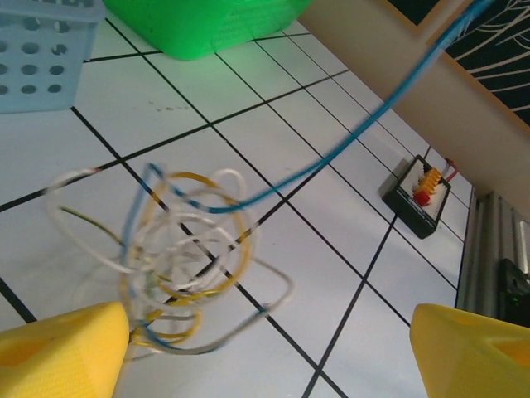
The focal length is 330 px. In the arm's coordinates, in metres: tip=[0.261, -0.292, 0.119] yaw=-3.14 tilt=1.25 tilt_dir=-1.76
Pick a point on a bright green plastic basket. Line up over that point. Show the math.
Bright green plastic basket: at (190, 29)
Spot straight below the gripper: (161, 395)
Gap right in the image ≈ -0.051 m (measured in the arm's xy plane; from this camera angle, the point appears right of the landing spot)
Gap up in the image ≈ 0.284 m
Image right, in the arm's axes = (cos(yaw), sin(yaw)) = (cos(-3.14), sin(-3.14)) = (-1.000, -0.002)
Image up, in the arm's axes = (-sin(yaw), cos(yaw)) = (0.002, -1.000)
Move = gap right * image right + gap up * image up = -0.051 * (-1.000, -0.002) + 0.284 * (0.002, -1.000) = (0.052, -0.284) m
New position = tip + move = (0.261, -0.292) + (0.052, -0.284) = (0.313, -0.576) m
Length of the move = sqrt(0.052^2 + (-0.284)^2) = 0.289 m
Already lined up (within 0.02 m)? 0.289 >= 0.02, so no
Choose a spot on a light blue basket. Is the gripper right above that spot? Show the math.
Light blue basket: at (46, 35)
Spot straight below the gripper: (161, 395)
Gap right in the image ≈ -0.117 m
Gap up in the image ≈ 0.149 m
Image right, in the arm's axes = (cos(yaw), sin(yaw)) = (cos(-3.14), sin(-3.14)) = (-1.000, -0.002)
Image up, in the arm's axes = (-sin(yaw), cos(yaw)) = (0.002, -1.000)
Move = gap right * image right + gap up * image up = -0.117 * (-1.000, -0.002) + 0.149 * (0.002, -1.000) = (0.117, -0.149) m
New position = tip + move = (0.261, -0.292) + (0.117, -0.149) = (0.378, -0.441) m
Length of the move = sqrt(0.117^2 + (-0.149)^2) = 0.189 m
Lined up (within 0.02 m)? 0.189 >= 0.02, so no
